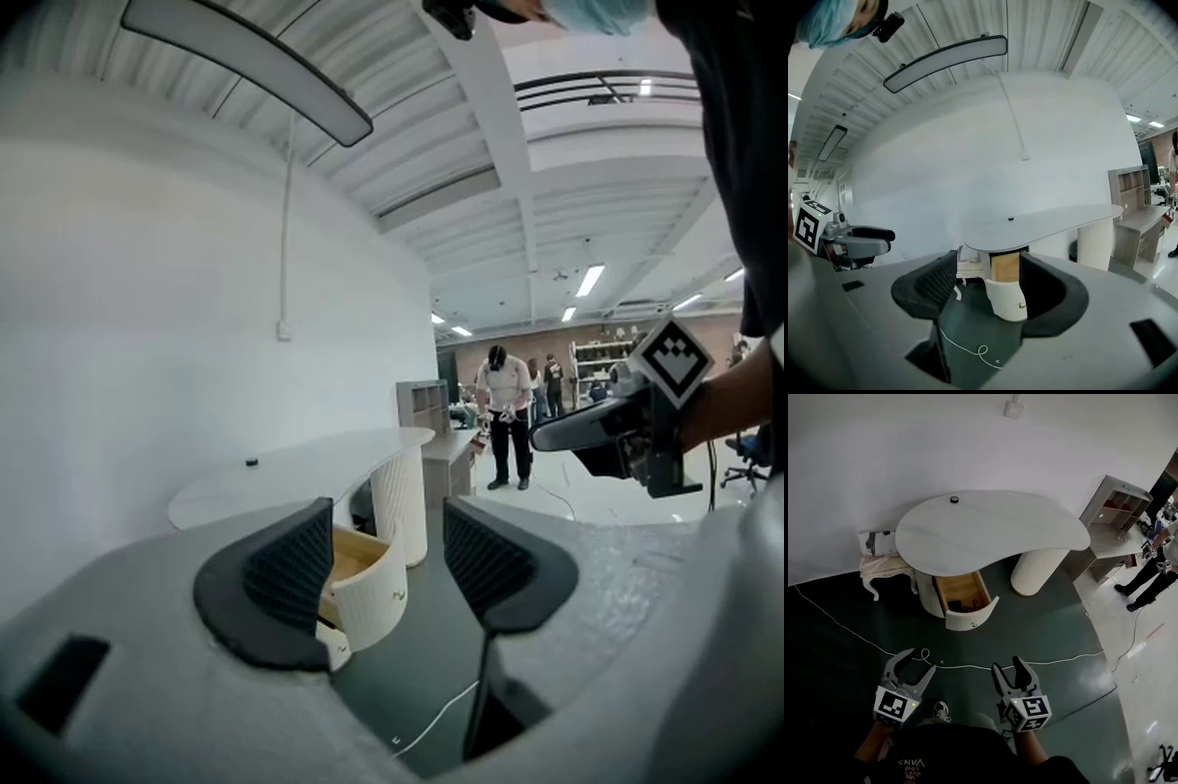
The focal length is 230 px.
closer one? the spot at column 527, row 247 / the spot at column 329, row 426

spot at column 329, row 426

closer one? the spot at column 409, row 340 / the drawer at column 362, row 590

drawer at column 362, row 590

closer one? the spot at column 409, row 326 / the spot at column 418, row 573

spot at column 418, row 573

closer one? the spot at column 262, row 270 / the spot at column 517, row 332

spot at column 262, row 270

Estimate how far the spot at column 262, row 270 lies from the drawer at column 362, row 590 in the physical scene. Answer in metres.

1.3

